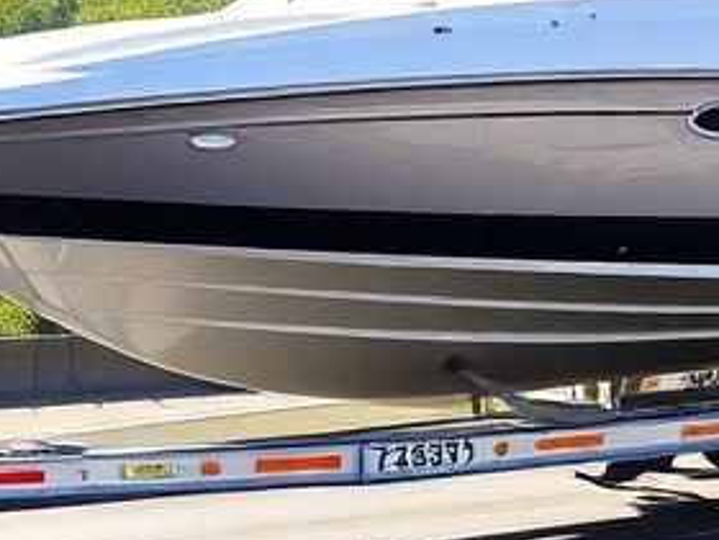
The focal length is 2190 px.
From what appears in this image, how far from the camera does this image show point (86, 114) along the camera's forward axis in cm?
912

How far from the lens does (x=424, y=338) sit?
1042cm

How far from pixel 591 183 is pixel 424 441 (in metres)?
1.40

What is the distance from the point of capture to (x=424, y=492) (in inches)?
540

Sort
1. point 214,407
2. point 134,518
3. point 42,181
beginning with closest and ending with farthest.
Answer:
point 42,181
point 134,518
point 214,407

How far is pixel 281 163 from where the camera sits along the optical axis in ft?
31.0

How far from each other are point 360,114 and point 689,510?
427 centimetres

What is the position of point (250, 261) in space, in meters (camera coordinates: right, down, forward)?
(-0.47, -0.04, 9.67)

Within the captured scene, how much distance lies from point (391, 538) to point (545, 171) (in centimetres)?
274

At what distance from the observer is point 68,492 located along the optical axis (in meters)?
9.51

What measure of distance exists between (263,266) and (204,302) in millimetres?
366

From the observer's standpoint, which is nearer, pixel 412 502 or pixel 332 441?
pixel 332 441

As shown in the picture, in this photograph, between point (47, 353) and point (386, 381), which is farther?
point (47, 353)

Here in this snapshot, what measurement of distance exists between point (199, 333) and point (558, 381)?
216 centimetres

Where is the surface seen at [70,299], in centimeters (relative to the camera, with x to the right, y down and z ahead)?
(-129, 13, 1006)

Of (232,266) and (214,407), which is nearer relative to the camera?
(232,266)

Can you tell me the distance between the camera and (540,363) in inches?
433

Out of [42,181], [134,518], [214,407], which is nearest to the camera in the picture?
[42,181]

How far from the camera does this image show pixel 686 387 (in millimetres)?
13283

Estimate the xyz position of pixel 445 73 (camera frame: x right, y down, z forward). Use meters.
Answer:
(0.37, -0.86, 9.59)

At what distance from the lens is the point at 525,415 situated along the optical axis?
443 inches

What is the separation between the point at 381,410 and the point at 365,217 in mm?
3970

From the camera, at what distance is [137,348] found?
10.5m
